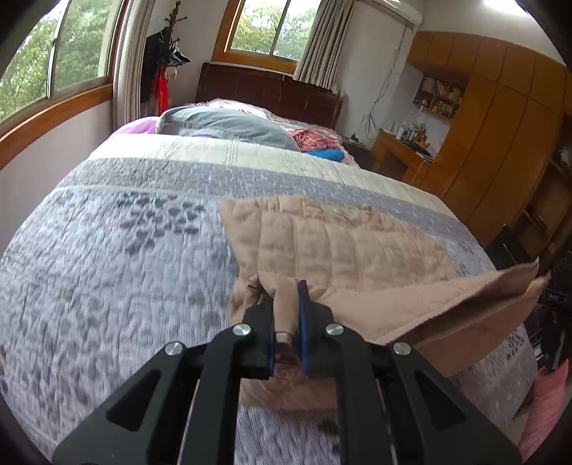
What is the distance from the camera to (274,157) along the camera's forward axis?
2.143 ft

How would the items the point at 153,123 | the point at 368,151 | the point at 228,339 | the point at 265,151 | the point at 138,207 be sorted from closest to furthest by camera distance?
1. the point at 228,339
2. the point at 138,207
3. the point at 265,151
4. the point at 153,123
5. the point at 368,151

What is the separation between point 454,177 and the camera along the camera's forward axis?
5.091 feet

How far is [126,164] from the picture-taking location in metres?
0.430

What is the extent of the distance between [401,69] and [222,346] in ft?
11.287

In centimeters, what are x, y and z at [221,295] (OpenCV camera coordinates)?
(-8.6, 7.7, 27.4)

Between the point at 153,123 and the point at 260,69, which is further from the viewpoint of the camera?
the point at 260,69

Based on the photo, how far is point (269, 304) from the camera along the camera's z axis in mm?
103

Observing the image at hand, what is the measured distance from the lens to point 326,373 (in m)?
0.066

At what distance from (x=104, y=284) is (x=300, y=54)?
9.495ft

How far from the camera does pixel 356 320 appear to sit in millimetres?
128

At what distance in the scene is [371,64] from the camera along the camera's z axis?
80.72 inches

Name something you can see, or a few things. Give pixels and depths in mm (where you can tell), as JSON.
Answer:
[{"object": "grey pillow", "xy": [229, 125], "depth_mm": 887}, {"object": "wooden wardrobe", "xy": [501, 136]}, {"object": "dark headboard", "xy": [268, 93], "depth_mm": 2191}, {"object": "grey patterned bedspread", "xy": [107, 272], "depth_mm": 235}, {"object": "coat", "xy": [343, 247]}]

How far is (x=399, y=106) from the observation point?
2.428 metres

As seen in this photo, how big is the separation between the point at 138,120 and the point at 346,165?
1049mm

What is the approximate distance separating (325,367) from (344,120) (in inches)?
119.62

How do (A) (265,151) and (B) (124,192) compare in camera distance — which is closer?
(B) (124,192)

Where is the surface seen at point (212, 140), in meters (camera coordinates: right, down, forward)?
(-0.249, -0.318, 0.656)
